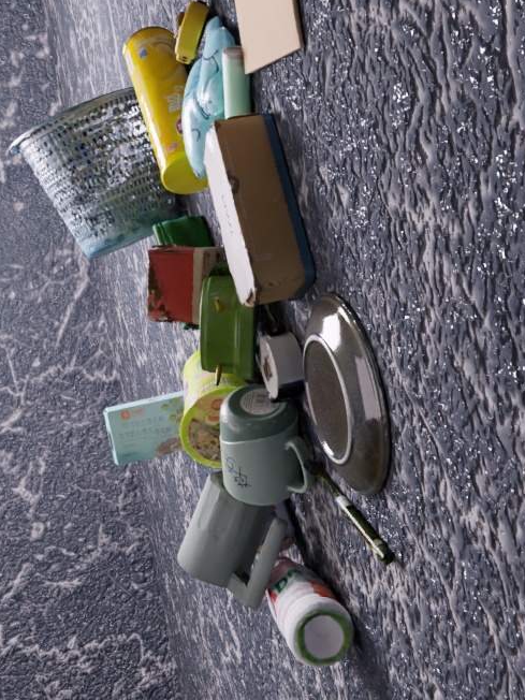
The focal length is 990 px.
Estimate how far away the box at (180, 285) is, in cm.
113.8
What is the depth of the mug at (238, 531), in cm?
108.0
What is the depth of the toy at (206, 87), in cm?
103.0
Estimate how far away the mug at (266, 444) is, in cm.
102.7
